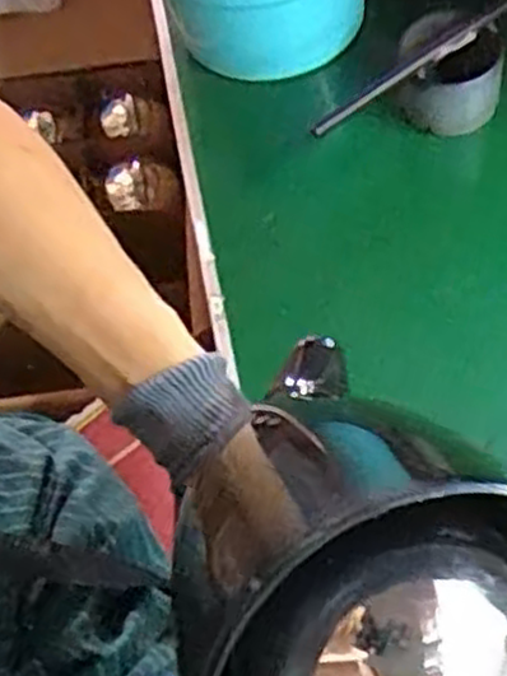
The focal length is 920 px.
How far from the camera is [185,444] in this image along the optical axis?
43.3 cm

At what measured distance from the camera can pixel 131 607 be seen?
49.5 centimetres

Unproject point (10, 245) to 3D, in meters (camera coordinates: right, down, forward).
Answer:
(-0.110, -0.043, 0.438)

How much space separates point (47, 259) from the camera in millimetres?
433

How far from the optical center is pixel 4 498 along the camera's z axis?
0.503 m

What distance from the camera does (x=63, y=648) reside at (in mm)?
457

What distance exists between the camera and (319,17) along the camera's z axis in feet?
2.216

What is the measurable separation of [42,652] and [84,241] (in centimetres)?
19.7

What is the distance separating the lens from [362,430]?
1.006 ft

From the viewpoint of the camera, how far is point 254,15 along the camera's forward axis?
665 mm

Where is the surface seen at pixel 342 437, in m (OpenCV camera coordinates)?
(0.031, 0.034, 0.312)

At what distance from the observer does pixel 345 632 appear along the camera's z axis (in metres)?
0.273

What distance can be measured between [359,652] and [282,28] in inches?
20.14

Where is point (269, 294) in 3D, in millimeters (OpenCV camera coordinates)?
(17, -42, 893)

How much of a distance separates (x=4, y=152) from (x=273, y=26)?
30.1 centimetres
